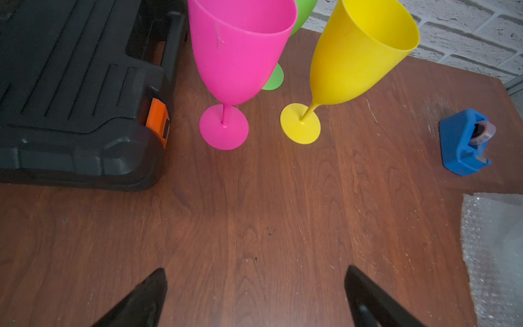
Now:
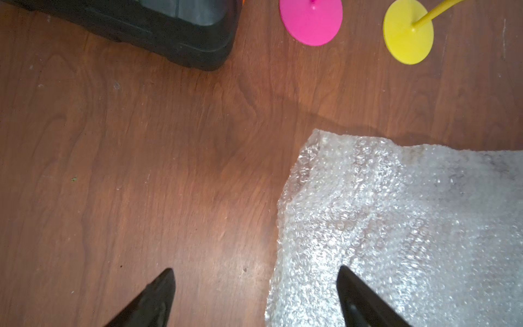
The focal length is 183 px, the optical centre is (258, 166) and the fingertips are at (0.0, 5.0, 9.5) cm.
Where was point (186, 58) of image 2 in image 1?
[121, 189]
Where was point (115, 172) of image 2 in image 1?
[58, 301]
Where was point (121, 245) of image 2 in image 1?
out of view
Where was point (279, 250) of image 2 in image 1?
out of view
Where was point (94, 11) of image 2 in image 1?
[42, 179]
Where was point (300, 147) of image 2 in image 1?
[234, 229]
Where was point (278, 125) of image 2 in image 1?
[211, 215]
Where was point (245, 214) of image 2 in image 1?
[191, 308]
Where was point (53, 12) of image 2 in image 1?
[13, 181]
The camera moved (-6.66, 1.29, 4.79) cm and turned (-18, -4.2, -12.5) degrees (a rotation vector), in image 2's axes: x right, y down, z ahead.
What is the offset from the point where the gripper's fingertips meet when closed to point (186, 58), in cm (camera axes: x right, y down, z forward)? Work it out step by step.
In image 1: (121, 189)
Lens distortion: small
Corrected for the turn = (121, 189) rotated by (18, 4.2, 12.5) degrees = (141, 103)
Shift in x = 141 − 186 = -45 px
Pixels from centre = 141 − 258 = -117 px
Depth = (focal length × move right − pixels from centre × move ahead) ÷ shift = (183 × (-6.66) − (-117) × 4.79) ÷ (-45) = (-1218.78 − (-560.43)) ÷ (-45) = -658.35 ÷ (-45) = 14.6 cm
Right of the camera ≈ -5.8 cm
Down from the camera ≈ -8.0 cm
Offset = (right, down, depth) − fingertips = (-5.8, -8.0, 14.6) − (0.0, 5.0, 9.5) = (-5.8, -13.0, 5.1) cm
Between the fingers? no
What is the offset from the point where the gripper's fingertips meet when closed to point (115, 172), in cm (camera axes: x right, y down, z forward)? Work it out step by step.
In image 1: (58, 301)
Lens distortion: small, but non-square pixels can throw off triangulation
Estimated depth ≈ 16.8 cm
Right of the camera = (x − centre x) × depth ÷ focal length = (115 − 258) × 16.8 ÷ 183 = -13.1 cm
Down from the camera = (y − centre y) × depth ÷ focal length = (172 − 166) × 16.8 ÷ 183 = 0.6 cm
Offset = (right, down, depth) − fingertips = (-13.1, 0.6, 16.8) − (0.0, 5.0, 9.5) = (-13.1, -4.4, 7.3) cm
Between the fingers? no
